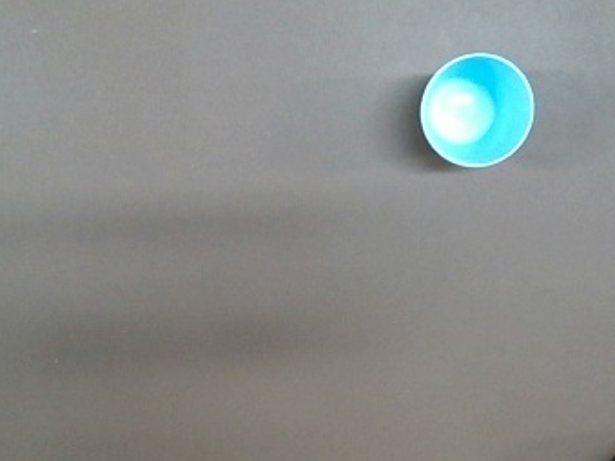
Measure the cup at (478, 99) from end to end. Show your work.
True size ≈ 8.3 cm
Opposite edges: (478, 53), (478, 166)
Size in pixels = 166 − 53 = 113 px
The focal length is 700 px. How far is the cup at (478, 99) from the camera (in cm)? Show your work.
Depth = focal length × true size ÷ size in pixels = 700 × 8.3 ÷ 113 = 51.4 cm
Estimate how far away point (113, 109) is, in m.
0.564
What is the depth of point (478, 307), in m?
0.588
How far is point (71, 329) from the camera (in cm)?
60.4
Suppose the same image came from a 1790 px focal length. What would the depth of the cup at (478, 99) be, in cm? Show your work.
Depth = focal length × true size ÷ size in pixels = 1790 × 8.3 ÷ 113 = 131.5 cm
